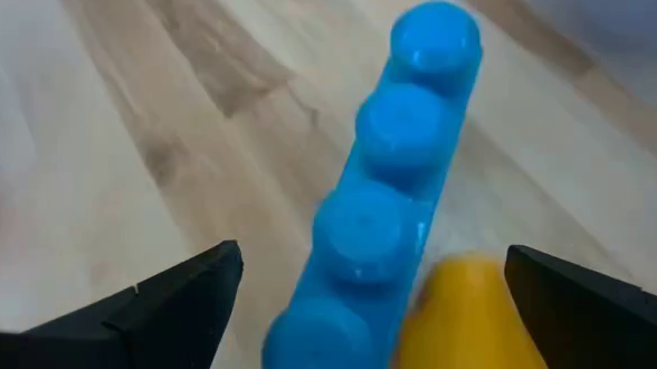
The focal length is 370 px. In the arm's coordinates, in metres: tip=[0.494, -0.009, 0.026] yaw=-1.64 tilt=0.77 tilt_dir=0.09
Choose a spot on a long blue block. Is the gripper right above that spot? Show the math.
Long blue block: at (374, 221)
Spot straight below the gripper: (376, 257)
Error right in the image: about 0.001 m
Error up in the image: about 0.004 m
Image right, in the arm's axes = (cos(yaw), sin(yaw)) = (cos(-1.64), sin(-1.64)) = (-0.069, -0.998)
Image up, in the arm's axes = (-sin(yaw), cos(yaw)) = (0.998, -0.069)
Move = error right * image right + error up * image up = 0.001 * (-0.069, -0.998) + 0.004 * (0.998, -0.069) = (0.004, -0.001) m
Target = tip + move = (0.494, -0.009) + (0.004, -0.001) = (0.498, -0.010) m
Distance to move = sqrt(0.004^2 + (-0.001)^2) = 0.004 m
Lined up (within 0.02 m)? 0.004 < 0.02, so yes
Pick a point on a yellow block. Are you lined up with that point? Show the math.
Yellow block: at (475, 330)
Spot straight below the gripper: (376, 257)
Error right in the image: about 0.031 m
Error up in the image: about -0.020 m
Image right, in the arm's axes = (cos(yaw), sin(yaw)) = (cos(-1.64), sin(-1.64)) = (-0.069, -0.998)
Image up, in the arm's axes = (-sin(yaw), cos(yaw)) = (0.998, -0.069)
Move = error right * image right + error up * image up = 0.031 * (-0.069, -0.998) + (-0.020) * (0.998, -0.069) = (-0.022, -0.030) m
Target = tip + move = (0.494, -0.009) + (-0.022, -0.030) = (0.472, -0.039) m
Distance to move = sqrt((-0.022)^2 + (-0.030)^2) = 0.037 m
Lined up (within 0.02 m)? 0.037 >= 0.02, so no
